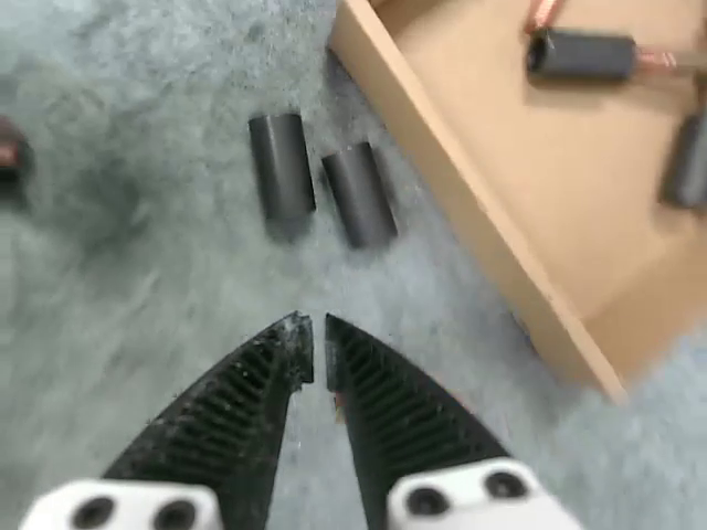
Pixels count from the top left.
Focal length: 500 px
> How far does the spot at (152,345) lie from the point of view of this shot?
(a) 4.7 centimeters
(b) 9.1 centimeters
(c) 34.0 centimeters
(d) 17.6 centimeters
(d)
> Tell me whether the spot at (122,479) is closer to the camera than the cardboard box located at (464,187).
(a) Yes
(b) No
(a)
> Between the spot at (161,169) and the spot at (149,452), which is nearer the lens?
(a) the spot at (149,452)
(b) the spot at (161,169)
(a)
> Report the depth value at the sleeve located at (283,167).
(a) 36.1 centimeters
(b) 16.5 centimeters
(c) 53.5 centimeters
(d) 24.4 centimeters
(b)
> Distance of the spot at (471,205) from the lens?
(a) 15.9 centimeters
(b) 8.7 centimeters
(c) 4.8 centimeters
(a)
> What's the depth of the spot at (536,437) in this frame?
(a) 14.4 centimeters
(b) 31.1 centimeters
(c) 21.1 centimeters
(c)
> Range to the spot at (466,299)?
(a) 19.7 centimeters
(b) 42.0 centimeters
(a)
